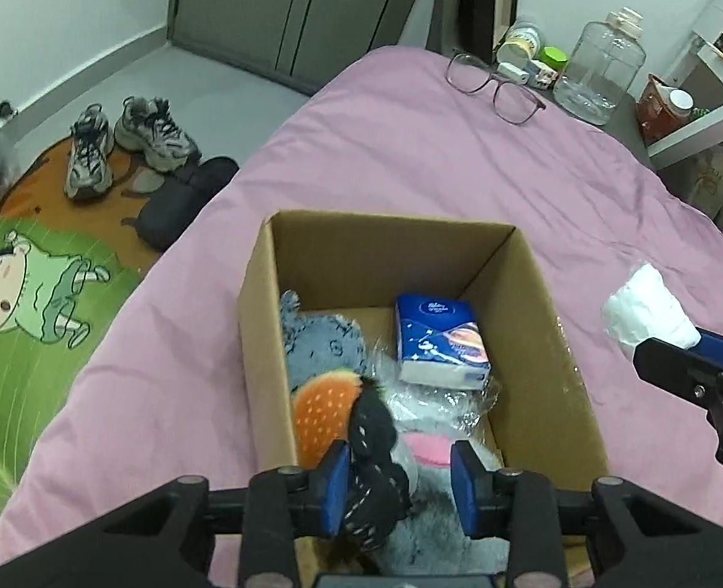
[INFO] the glossy blue tissue pack @ (440, 338) camera distance: 268 millimetres.
[INFO] farthest of the wrinkled pink bed cover @ (409, 134) and pixel (86, 158): Pixel (86, 158).
[INFO] the black knitted sock @ (372, 461) camera depth: 146 millimetres.
[INFO] front-most of pixel (143, 105), the fuzzy grey plush @ (316, 344): The fuzzy grey plush @ (316, 344).
[INFO] depth diff pixel (325, 152) - pixel (371, 283): 107 millimetres.
